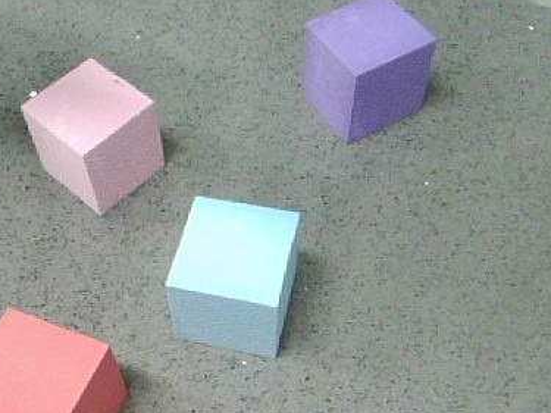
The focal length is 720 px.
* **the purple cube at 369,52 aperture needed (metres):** 0.090
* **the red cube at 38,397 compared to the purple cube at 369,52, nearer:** red cube
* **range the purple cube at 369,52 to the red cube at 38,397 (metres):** 0.290
